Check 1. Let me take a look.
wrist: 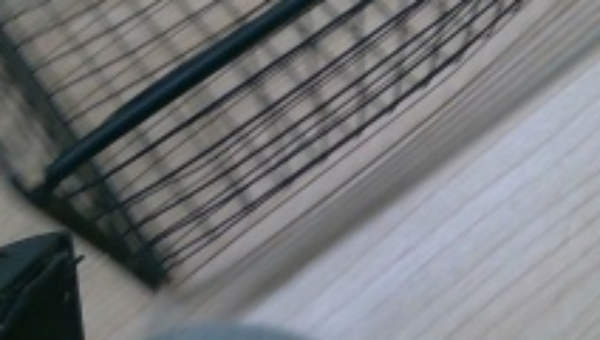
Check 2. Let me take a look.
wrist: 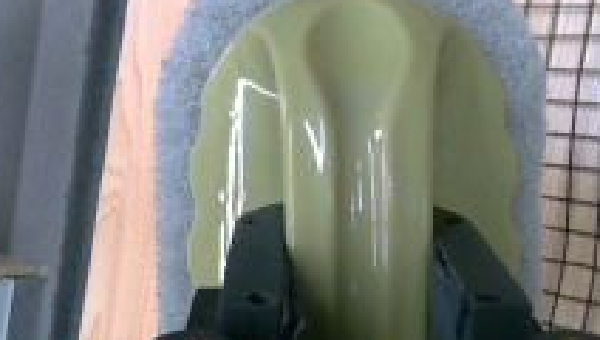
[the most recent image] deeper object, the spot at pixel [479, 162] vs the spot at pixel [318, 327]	the spot at pixel [479, 162]
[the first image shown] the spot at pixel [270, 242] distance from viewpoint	7.4 inches
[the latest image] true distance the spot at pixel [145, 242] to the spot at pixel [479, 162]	12.1 inches
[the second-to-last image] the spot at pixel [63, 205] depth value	4.6 inches
